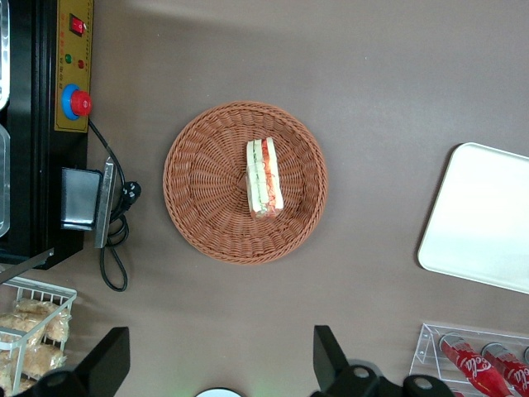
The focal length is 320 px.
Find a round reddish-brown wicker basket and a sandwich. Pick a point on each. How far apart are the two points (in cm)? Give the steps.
Round reddish-brown wicker basket: pixel (199, 207), depth ≈ 61.7 cm
Sandwich: pixel (264, 178), depth ≈ 52.8 cm
Gap across the image ≈ 13.5 cm
Depth gap = 61.7 - 52.8 = 8.9 cm
Straight-line distance = √(gap across the image² + depth gap²) = √(13.5² + 8.9²) = 16.2 cm
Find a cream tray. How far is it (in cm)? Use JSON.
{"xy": [487, 223], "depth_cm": 64.2}
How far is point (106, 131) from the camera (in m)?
0.602
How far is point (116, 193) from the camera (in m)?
0.611
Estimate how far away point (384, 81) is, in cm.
59.4
